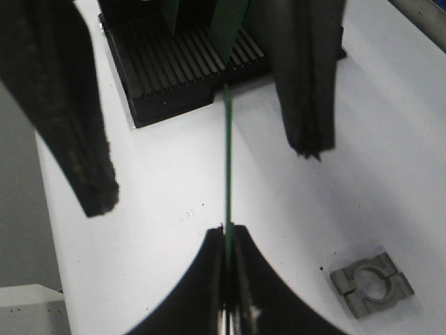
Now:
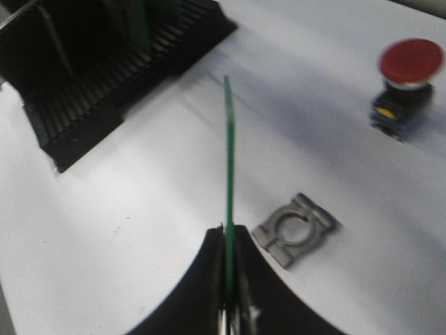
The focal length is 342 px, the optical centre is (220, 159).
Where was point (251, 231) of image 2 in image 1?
[327, 268]
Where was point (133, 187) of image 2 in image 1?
[213, 175]
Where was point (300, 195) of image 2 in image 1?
[386, 255]
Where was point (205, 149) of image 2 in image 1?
[294, 168]
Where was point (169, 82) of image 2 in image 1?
[268, 82]
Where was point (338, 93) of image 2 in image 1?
[434, 170]
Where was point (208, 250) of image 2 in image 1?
on the gripper
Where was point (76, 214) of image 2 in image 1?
[146, 179]
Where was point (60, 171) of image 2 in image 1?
[136, 125]
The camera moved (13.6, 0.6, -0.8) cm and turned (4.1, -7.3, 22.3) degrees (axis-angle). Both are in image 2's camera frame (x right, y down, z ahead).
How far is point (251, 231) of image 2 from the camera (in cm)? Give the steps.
Match in image 1: (327, 268)
Lens distortion: small
With the camera's turn undone = (327, 268) rotated by (-4.1, 7.3, -22.3) degrees = (421, 240)
Parallax in x = 421 − 251 = 170 px
Pixels from centre = 421 − 220 = 201 px
Depth = (focal length × move right − pixels from centre × move ahead) ÷ parallax = (342 × 13.6 − 201 × (-0.8)) ÷ 170 = (4651.2 − (-160.8)) ÷ 170 = 4812 ÷ 170 = 28.3 cm
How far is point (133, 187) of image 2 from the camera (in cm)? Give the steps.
Match in image 1: (213, 175)
Lens distortion: small
With the camera's turn undone = (213, 175) rotated by (-4.1, 7.3, -22.3) degrees = (267, 192)
Parallax in x = 267 − 133 = 134 px
Pixels from centre = 267 − 220 = 47 px
Depth = (focal length × move right − pixels from centre × move ahead) ÷ parallax = (342 × 13.6 − 47 × (-0.8)) ÷ 134 = (4651.2 − (-37.6)) ÷ 134 = 4688.8 ÷ 134 = 35.0 cm
